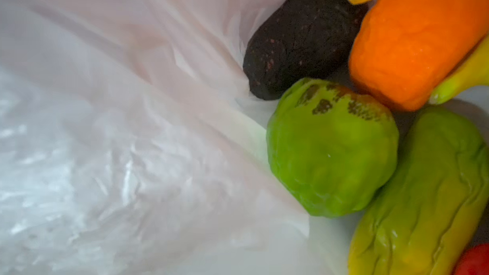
Question: Picture the camera frozen in place: which way must the green fruit located at (332, 130) move to reach the horizontal centre of the image?
Answer: left

Question: width of the green fruit located at (332, 130) more than 3 centimetres? True or false?
Answer: true

